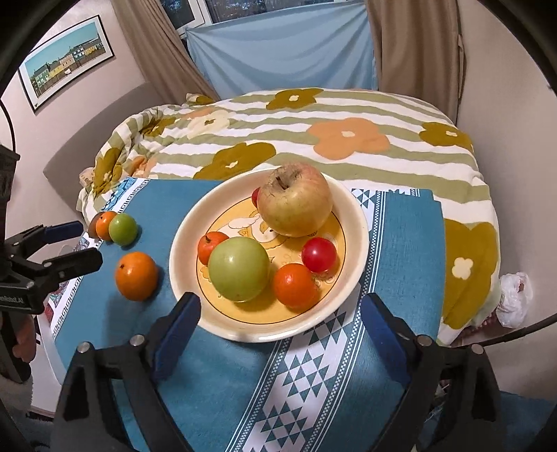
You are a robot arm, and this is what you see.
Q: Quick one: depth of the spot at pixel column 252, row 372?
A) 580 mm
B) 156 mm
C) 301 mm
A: B) 156 mm
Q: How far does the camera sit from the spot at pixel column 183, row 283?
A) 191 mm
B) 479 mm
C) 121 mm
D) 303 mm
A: A) 191 mm
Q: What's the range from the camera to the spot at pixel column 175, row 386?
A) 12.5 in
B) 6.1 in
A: B) 6.1 in
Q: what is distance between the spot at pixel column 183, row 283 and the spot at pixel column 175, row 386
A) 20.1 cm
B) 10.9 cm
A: B) 10.9 cm
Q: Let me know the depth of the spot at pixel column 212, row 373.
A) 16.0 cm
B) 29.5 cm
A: A) 16.0 cm
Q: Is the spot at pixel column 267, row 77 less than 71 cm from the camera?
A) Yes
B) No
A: B) No
